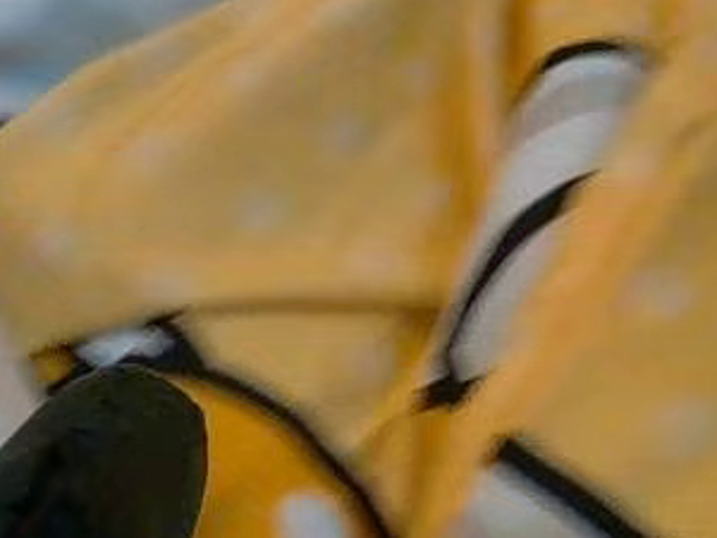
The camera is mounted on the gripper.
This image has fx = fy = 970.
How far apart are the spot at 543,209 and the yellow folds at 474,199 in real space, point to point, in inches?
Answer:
Approximately 0.9 inches
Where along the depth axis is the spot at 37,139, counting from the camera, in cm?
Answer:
Approximately 22.4 centimeters
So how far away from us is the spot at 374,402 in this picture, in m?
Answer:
Approximately 0.191 meters
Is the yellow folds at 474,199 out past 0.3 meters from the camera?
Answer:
No
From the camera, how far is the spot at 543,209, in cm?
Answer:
Approximately 19.4 centimeters
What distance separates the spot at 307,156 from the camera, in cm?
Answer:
Approximately 21.9 centimeters
